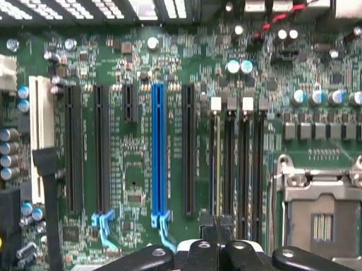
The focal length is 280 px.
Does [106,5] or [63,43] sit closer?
[106,5]

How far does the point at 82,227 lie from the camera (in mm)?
209

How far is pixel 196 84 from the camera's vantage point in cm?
19.7

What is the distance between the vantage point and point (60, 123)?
205mm

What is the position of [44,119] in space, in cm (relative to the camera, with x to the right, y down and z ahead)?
(-9.3, -1.1, 19.3)

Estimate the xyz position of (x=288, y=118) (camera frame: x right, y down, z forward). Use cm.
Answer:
(7.6, -1.2, 19.2)

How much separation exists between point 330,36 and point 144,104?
0.458 ft

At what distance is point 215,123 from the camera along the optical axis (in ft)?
0.607

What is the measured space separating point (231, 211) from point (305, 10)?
14.2 centimetres

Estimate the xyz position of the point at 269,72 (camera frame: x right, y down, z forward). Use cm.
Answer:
(6.3, -4.5, 19.2)

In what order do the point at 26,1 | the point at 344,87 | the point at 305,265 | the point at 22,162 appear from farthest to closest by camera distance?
the point at 22,162 → the point at 344,87 → the point at 26,1 → the point at 305,265

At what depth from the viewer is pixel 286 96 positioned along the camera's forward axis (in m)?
0.192

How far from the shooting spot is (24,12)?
0.180 metres

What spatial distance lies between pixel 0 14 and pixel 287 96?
0.198 meters

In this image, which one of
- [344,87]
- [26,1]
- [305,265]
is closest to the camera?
[305,265]

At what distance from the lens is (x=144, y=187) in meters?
0.203

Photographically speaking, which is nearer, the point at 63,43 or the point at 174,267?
the point at 174,267

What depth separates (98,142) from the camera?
0.200 m

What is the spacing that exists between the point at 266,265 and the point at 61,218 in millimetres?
168

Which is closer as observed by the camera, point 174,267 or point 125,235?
point 174,267

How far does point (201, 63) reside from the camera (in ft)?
0.642

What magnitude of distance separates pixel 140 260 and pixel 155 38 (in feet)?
0.496

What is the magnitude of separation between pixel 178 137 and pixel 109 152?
0.051 m
